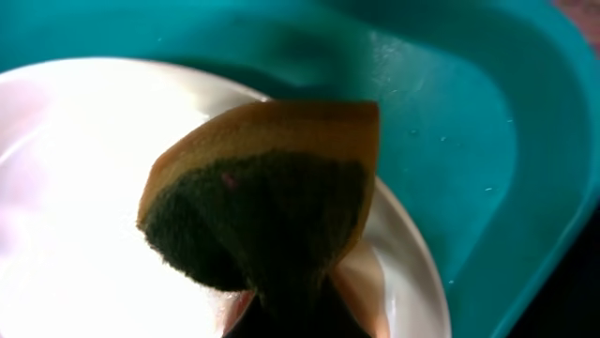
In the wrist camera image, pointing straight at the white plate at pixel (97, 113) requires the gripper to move up.
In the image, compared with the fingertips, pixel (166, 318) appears lower.
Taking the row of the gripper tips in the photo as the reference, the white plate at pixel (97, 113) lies above it.
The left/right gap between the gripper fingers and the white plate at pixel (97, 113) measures 61mm to the left.
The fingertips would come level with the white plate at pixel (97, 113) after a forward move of 18mm.
